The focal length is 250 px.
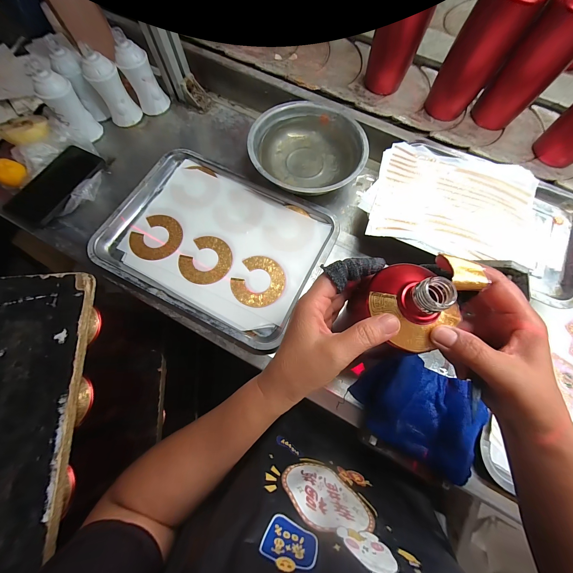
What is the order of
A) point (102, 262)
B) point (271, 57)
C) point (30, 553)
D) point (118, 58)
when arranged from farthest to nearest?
1. point (271, 57)
2. point (118, 58)
3. point (102, 262)
4. point (30, 553)

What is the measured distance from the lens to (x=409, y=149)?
1.351ft

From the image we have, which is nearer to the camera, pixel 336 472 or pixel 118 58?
pixel 336 472

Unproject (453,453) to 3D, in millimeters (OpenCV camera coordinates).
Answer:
(200, 200, 294)

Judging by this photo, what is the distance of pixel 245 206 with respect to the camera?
0.431 m

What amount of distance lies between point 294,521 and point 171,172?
0.515 metres

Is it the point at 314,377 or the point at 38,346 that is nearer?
the point at 314,377

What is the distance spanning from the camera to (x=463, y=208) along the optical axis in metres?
0.390

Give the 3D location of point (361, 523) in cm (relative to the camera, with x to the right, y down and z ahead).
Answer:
(6.4, 20.1, 20.9)

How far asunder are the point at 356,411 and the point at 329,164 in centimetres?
41.9

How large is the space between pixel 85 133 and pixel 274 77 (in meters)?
0.380

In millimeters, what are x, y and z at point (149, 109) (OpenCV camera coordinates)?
(-277, -359, 499)

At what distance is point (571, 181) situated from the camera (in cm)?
43.4

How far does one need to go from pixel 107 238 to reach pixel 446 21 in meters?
0.870

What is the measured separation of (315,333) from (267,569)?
0.486 ft

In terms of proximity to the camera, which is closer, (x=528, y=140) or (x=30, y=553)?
(x=30, y=553)

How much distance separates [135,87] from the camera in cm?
47.1

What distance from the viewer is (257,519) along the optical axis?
7.23 inches

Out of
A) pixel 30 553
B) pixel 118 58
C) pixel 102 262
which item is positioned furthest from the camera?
pixel 118 58

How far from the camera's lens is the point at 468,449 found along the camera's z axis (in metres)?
0.293

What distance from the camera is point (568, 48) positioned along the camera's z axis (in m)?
0.360

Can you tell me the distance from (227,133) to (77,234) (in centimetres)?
33.2

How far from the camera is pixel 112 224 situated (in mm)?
406
